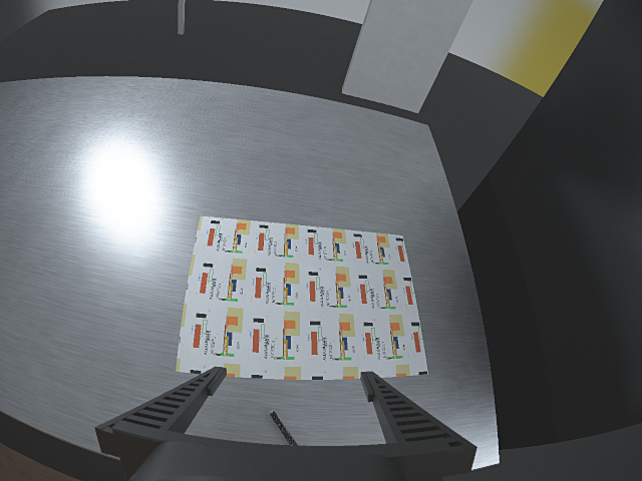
Q: Of the bolt at (283, 429) and the surface at (473, 163), is the latter farther from the camera?
A: Yes
Q: Which of the surface at (397, 257) and the surface at (370, 63) is at the front, depth-wise?
A: surface at (397, 257)
Q: Looking at this photo, what's the depth of the surface at (637, 288) in centimeters?
A: 34.0
Q: how far away is the bolt at (283, 429) from the surface at (473, 163)
(in centimeters)
A: 249.1
Q: From where the camera sits, does the surface at (3, 324) lie nearer than the surface at (618, 46)?
A: Yes
